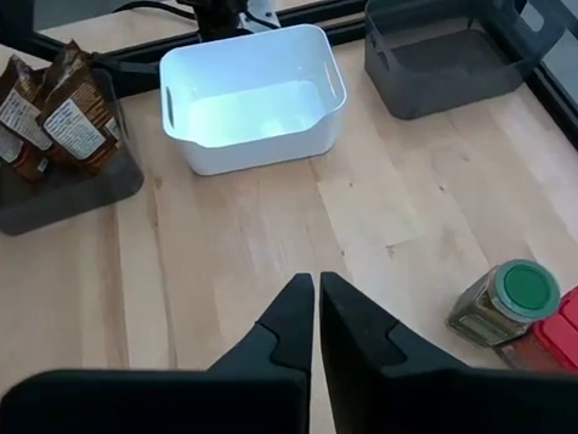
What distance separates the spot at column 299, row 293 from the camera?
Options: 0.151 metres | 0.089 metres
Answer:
0.089 metres
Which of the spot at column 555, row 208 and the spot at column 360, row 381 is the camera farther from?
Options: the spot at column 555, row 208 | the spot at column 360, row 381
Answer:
the spot at column 555, row 208
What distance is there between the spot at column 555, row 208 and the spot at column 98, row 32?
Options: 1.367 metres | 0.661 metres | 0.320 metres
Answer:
0.661 metres
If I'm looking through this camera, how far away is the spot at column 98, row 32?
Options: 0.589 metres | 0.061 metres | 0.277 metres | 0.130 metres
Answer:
0.589 metres
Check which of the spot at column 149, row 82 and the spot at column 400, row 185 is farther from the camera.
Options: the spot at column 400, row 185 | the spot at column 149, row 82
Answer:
the spot at column 149, row 82
